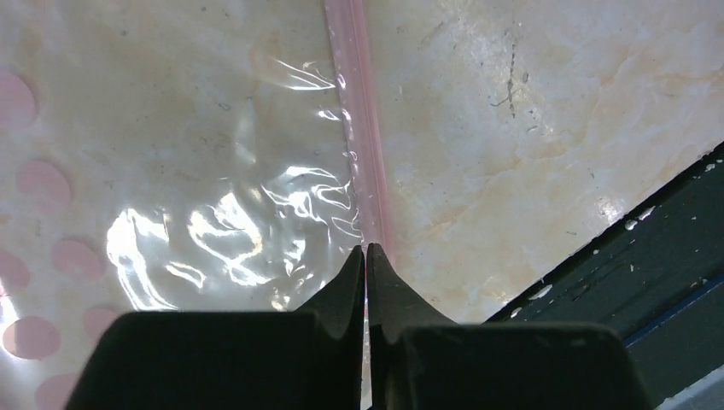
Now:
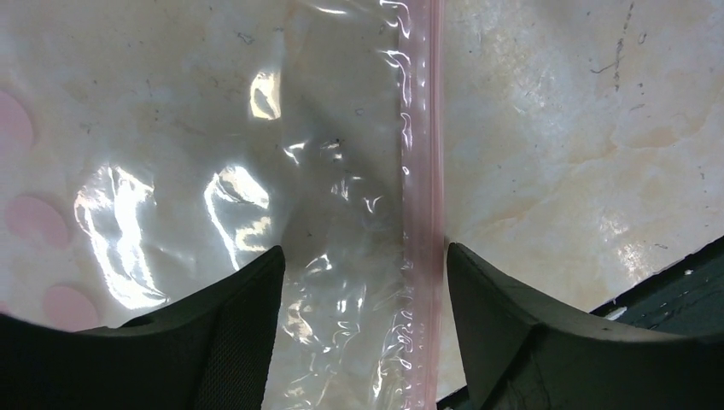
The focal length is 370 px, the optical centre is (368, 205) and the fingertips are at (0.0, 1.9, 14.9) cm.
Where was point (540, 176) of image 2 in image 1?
[465, 187]
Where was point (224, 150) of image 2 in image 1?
[216, 191]
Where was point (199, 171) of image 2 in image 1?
[199, 208]
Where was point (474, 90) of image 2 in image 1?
[403, 128]
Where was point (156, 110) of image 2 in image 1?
[161, 166]
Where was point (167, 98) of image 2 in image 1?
[169, 156]
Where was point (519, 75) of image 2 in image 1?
[436, 113]
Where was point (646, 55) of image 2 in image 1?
[531, 90]
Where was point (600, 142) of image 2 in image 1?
[508, 157]
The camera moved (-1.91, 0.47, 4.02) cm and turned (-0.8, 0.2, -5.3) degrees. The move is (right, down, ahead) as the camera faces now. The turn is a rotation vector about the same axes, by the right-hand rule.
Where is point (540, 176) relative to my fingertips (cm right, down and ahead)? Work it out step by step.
In image 1: (465, 187)
Lens distortion: small
Corrected for the turn = (465, 187) rotated by (0.8, -0.2, 5.3) degrees = (465, 191)
Parallax in x = 465 - 540 = -75 px
Pixels from centre = 465 - 368 = 97 px
Depth = (focal length * move right - pixels from centre * move ahead) / parallax = (370 * (-1.91) - 97 * 4.02) / (-75) = (-706.7 - 389.94) / (-75) = -1096.64 / (-75) = 14.6 cm
Right of the camera = (x - centre x) * depth / focal length = (540 - 368) * 14.6 / 370 = 6.8 cm
Down from the camera = (y - centre y) * depth / focal length = (176 - 205) * 14.6 / 370 = -1.1 cm
From the fingertips = (right, down, depth) - fingertips = (6.8, -1.1, 14.6) - (0.0, 1.9, 14.9) = (6.8, -3.0, -0.3) cm
Would the fingertips close on that exact spot? no
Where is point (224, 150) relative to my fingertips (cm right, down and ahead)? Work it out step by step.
In image 1: (216, 191)
Lens distortion: small
Corrected for the turn = (216, 191) rotated by (0.8, -0.2, 5.3) degrees = (217, 172)
Parallax in y = 172 - 150 = 22 px
Pixels from centre = 172 - 205 = -33 px
Depth = (focal length * move down - pixels from centre * move ahead) / parallax = (370 * 0.47 - (-33) * 4.02) / 22 = (173.9 - (-132.66)) / 22 = 306.56 / 22 = 13.9 cm
Right of the camera = (x - centre x) * depth / focal length = (224 - 368) * 13.9 / 370 = -5.4 cm
Down from the camera = (y - centre y) * depth / focal length = (150 - 205) * 13.9 / 370 = -2.1 cm
From the fingertips = (right, down, depth) - fingertips = (-5.4, -2.1, 13.9) - (0.0, 1.9, 14.9) = (-5.4, -4.0, -1.0) cm
Would the fingertips close on that exact spot? no
